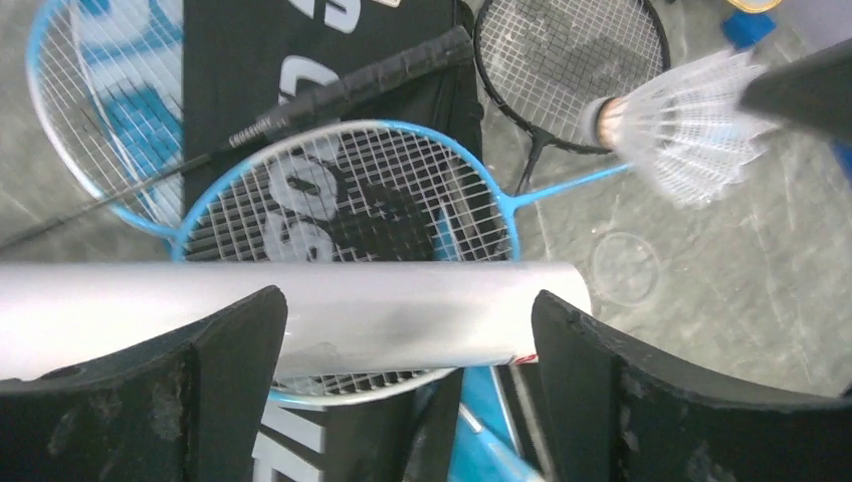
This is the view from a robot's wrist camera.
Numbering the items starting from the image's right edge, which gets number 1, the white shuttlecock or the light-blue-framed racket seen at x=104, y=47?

the white shuttlecock

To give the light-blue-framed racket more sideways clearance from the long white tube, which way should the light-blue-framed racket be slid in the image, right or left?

left

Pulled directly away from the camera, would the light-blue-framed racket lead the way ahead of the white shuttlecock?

yes

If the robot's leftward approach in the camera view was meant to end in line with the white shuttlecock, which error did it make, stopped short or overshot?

overshot

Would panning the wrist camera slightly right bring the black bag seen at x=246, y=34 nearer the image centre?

no

